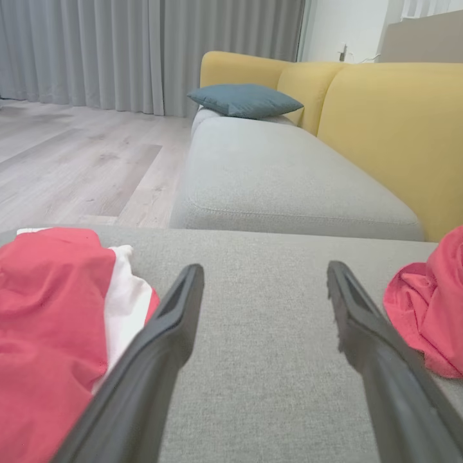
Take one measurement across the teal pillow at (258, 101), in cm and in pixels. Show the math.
Actual size ≈ 56.4 cm
Opposite edges: (195, 101), (297, 101)
Size in pixels = 297 − 195 = 102 px
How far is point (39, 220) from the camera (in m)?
1.122
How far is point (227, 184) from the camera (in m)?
0.680
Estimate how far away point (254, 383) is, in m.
0.229
